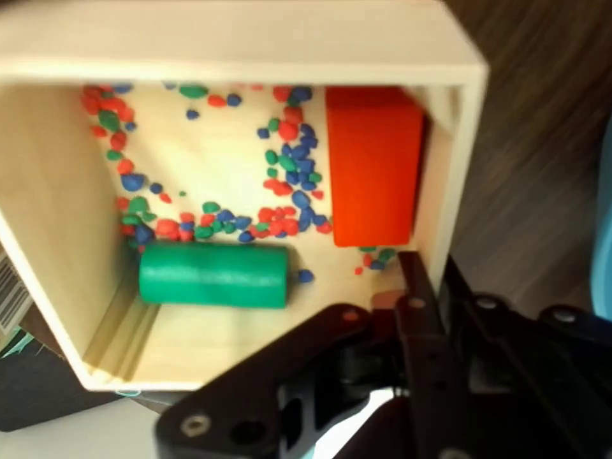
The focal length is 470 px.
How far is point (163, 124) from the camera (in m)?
0.17
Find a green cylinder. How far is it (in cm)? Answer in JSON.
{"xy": [194, 273], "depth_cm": 19.6}
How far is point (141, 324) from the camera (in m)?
0.20
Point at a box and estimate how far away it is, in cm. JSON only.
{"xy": [12, 62], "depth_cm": 10.5}
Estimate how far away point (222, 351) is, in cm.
19.9
